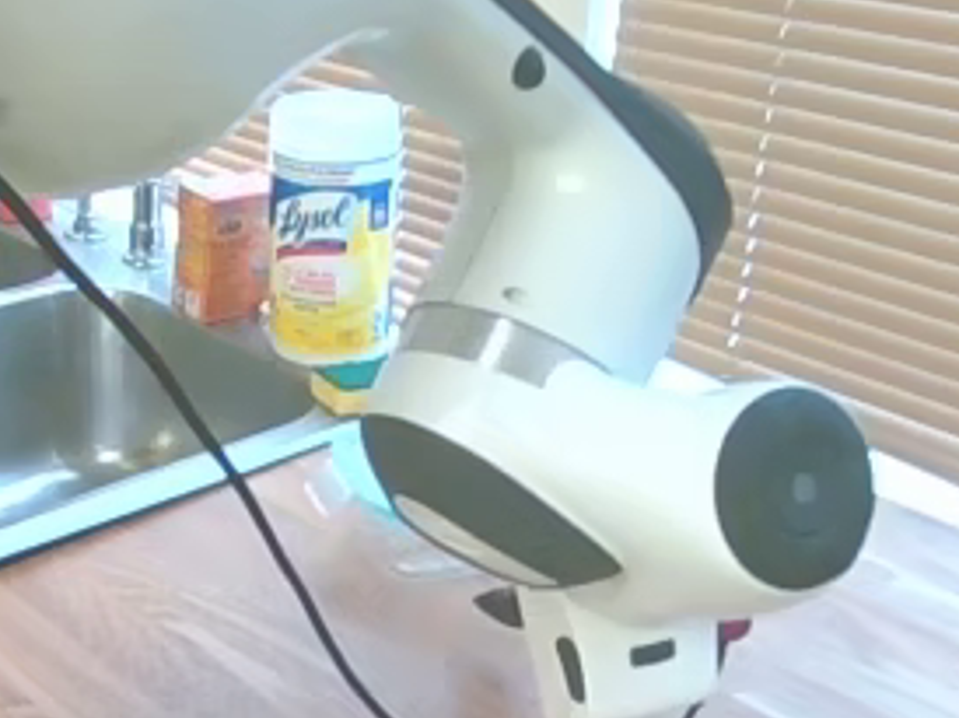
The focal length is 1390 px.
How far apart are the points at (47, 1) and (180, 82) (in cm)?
4.1
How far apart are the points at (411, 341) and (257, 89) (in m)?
0.16
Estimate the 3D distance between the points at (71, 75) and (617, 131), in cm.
23.4
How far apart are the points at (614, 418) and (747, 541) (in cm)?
5.9
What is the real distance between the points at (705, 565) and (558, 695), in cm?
21.4
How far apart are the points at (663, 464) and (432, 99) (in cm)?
14.9
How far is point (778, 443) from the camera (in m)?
0.46
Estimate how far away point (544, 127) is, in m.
0.48
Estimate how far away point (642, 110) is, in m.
0.50
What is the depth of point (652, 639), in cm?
59.8
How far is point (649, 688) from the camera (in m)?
0.60
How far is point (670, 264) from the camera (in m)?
0.51
